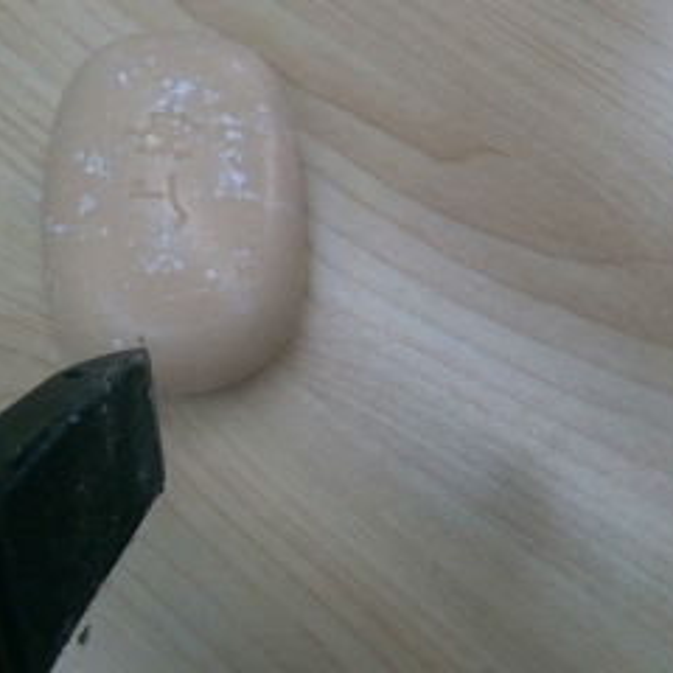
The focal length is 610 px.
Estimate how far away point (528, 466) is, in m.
0.147
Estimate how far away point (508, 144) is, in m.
0.172
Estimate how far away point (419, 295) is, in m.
0.157
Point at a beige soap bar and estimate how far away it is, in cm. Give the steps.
Location: (172, 183)
Endpoints: (46, 220), (301, 205)
Size in the image = sqrt((301 - 46)^2 + (220 - 205)^2) = 255 px
Real size: about 5.4 cm
Depth = focal length * real size / size in the image = 610 * 5.4 / 255 = 12.9 cm
